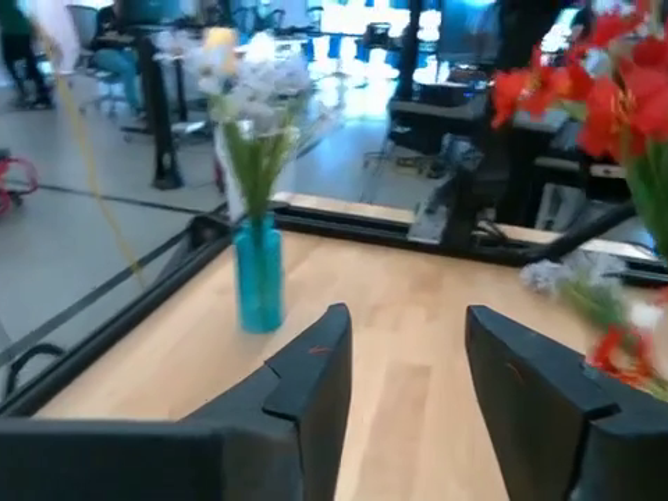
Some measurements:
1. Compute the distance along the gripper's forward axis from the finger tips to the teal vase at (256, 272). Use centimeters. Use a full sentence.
The remaining forward travel before the fingers are even with the teal vase at (256, 272) is 38.2 centimeters.
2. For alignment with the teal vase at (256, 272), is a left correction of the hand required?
Yes
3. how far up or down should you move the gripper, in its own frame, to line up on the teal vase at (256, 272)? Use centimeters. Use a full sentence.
The gripper's vertical error to the teal vase at (256, 272), expressed in its own frame, is 13.9 centimeters down.
